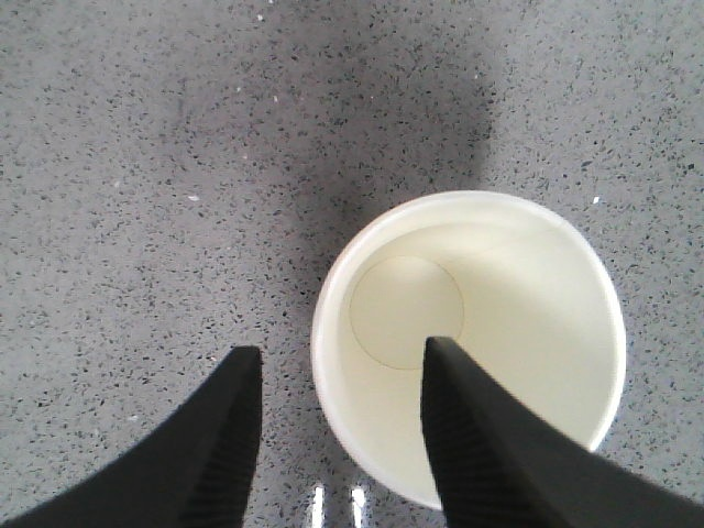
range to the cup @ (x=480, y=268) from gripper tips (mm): 110
